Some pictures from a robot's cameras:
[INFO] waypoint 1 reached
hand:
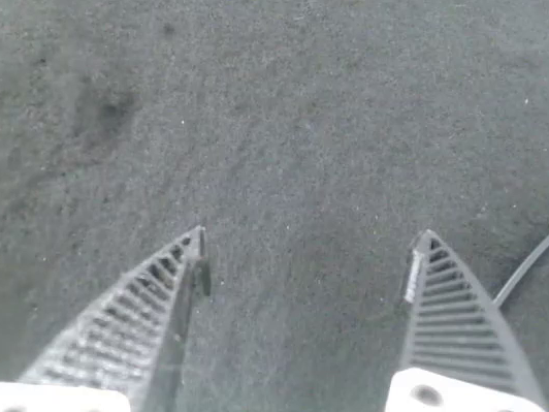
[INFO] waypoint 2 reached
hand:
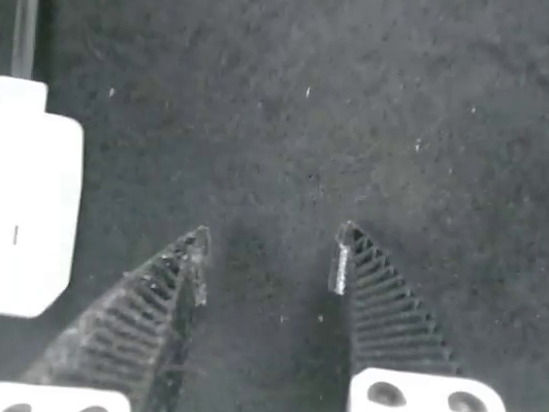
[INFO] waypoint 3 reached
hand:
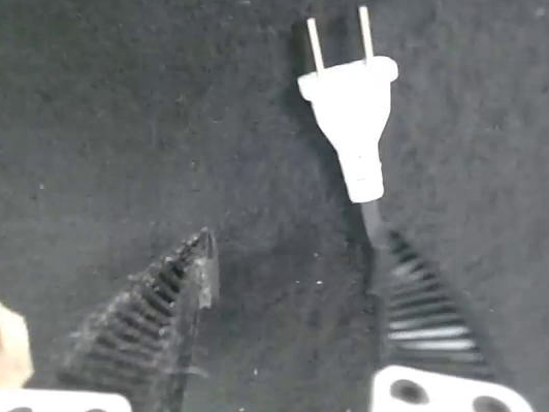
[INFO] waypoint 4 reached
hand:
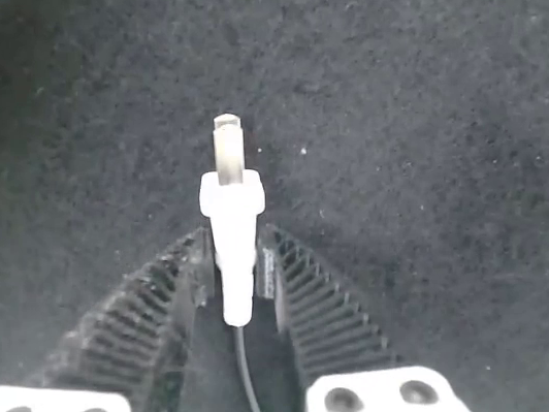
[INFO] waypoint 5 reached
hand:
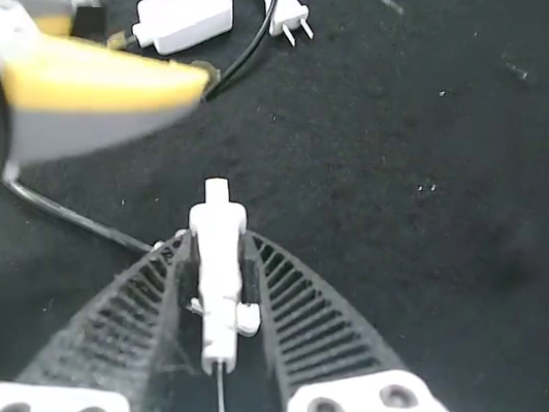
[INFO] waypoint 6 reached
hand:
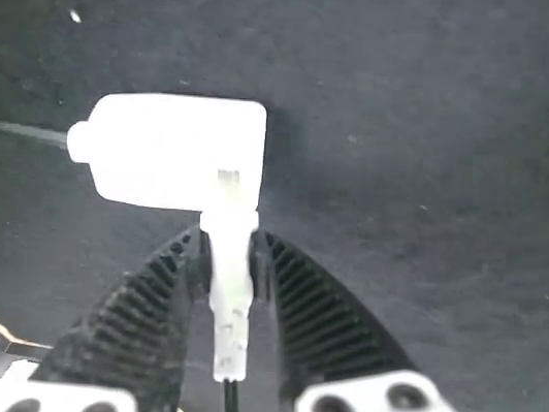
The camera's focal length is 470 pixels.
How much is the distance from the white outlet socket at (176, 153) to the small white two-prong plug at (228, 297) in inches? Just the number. 1.7
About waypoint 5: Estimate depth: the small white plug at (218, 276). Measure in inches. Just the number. 4.7
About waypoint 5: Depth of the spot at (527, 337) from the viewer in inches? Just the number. 8.8
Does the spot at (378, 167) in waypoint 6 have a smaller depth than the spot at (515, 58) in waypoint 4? no
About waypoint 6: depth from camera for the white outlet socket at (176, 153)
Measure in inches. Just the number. 5.1
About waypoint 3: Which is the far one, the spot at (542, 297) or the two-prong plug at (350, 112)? spot at (542, 297)
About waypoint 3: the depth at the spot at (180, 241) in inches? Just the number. 5.6
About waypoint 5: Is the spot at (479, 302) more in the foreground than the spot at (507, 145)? yes
